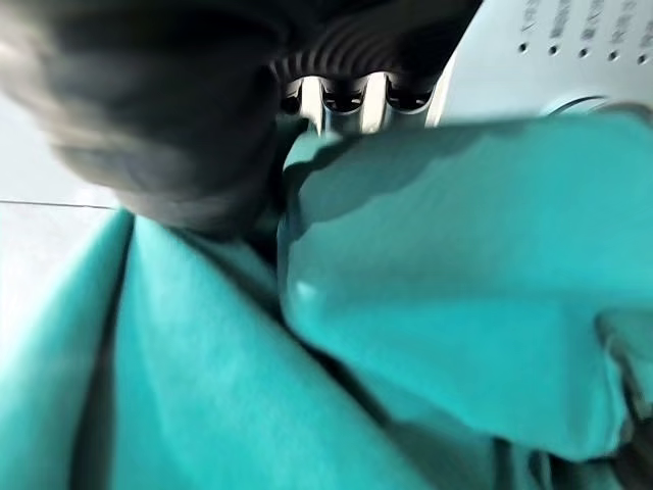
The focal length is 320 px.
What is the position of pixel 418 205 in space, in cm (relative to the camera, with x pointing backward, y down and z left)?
(-10.0, -1.7, -3.3)

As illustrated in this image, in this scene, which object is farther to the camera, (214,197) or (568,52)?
(568,52)

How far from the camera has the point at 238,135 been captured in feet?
0.255

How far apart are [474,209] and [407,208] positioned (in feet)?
0.083

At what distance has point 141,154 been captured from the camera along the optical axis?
7.2 centimetres

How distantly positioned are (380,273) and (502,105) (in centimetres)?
18.4

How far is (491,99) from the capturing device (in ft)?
0.669

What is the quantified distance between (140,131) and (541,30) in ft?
0.764

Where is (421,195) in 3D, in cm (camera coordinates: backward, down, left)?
(-10.1, -2.0, -3.5)

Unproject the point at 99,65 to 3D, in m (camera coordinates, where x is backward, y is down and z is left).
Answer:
(-0.055, -0.033, 0.036)

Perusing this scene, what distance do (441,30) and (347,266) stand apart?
5.8cm

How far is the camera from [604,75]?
18.9 cm

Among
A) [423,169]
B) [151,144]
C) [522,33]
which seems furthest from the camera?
[522,33]

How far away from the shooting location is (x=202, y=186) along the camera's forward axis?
3.27 inches

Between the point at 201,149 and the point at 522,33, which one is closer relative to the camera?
the point at 201,149

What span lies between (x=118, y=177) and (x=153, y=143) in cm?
1.5

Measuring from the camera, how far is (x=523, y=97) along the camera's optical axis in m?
0.201

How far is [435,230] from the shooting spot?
0.327ft

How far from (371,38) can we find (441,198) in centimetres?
5.2

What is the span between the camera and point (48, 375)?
92 mm

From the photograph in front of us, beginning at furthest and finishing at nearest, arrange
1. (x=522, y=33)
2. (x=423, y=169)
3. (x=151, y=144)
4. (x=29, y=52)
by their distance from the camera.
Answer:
(x=522, y=33)
(x=423, y=169)
(x=151, y=144)
(x=29, y=52)

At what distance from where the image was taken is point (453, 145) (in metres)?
0.108

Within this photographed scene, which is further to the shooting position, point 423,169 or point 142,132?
point 423,169
